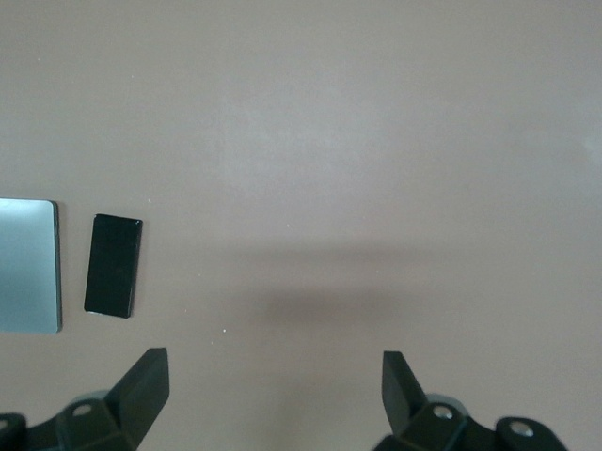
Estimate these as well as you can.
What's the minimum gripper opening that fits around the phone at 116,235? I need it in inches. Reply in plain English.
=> The real-world width of the phone at 116,235 is close to 2.8 in.
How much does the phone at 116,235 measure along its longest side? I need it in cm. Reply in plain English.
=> Measured end to end, the phone at 116,235 is approximately 15.4 cm.
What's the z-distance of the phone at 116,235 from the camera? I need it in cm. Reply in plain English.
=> The phone at 116,235 has a depth from the camera of 55.2 cm.
